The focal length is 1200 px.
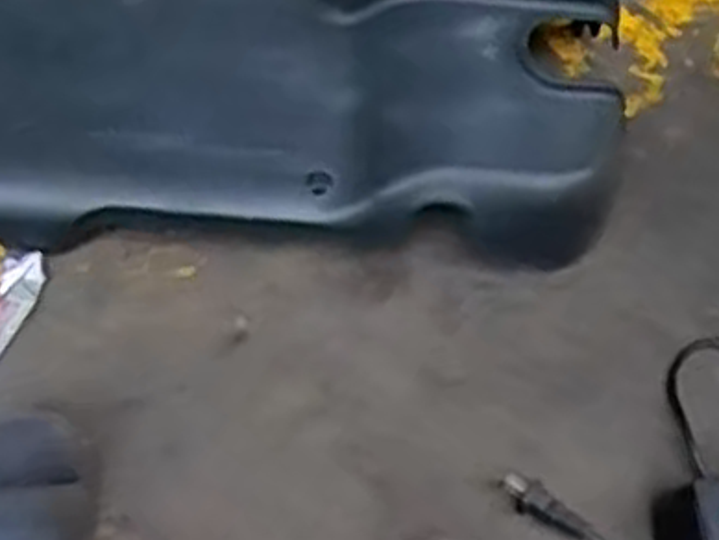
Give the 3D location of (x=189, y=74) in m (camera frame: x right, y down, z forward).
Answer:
(-0.115, -0.132, 0.801)

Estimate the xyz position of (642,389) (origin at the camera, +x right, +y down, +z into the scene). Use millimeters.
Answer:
(182, 77, 780)

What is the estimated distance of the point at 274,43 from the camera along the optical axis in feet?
2.65

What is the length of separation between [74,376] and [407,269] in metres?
0.23

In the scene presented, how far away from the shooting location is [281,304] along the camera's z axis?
79.5 centimetres

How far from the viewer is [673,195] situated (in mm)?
846

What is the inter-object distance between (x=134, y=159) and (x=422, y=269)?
20.5cm

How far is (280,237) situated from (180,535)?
0.684 feet

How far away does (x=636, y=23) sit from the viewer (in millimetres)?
913

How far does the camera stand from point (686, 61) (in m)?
0.90

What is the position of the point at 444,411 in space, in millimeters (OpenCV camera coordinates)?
(54, 90, 769)

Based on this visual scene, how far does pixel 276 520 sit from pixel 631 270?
29.2 cm

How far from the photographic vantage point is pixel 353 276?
0.80 m

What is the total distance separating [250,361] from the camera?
777 millimetres

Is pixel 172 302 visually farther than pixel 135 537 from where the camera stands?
Yes

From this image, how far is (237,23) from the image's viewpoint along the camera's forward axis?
0.81 metres

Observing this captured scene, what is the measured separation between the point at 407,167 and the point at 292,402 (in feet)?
0.55

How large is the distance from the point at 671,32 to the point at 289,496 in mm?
461

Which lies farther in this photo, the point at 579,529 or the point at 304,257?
the point at 304,257

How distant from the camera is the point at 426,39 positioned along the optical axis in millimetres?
796
